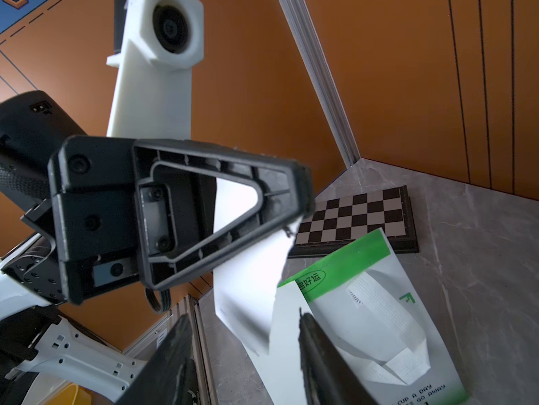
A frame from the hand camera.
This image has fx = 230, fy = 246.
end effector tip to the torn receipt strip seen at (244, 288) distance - 14 mm
